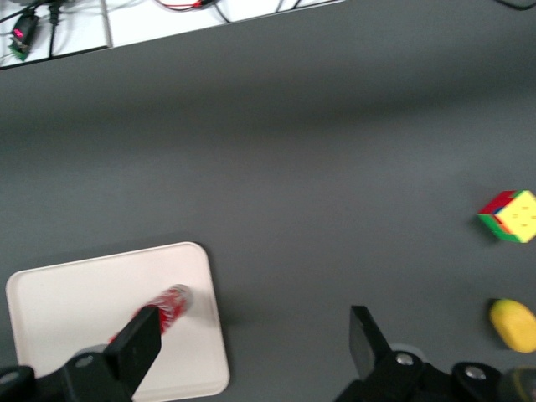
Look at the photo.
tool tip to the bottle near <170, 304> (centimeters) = 37.0
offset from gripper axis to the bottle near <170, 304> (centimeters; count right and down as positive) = [-14.4, 14.2]
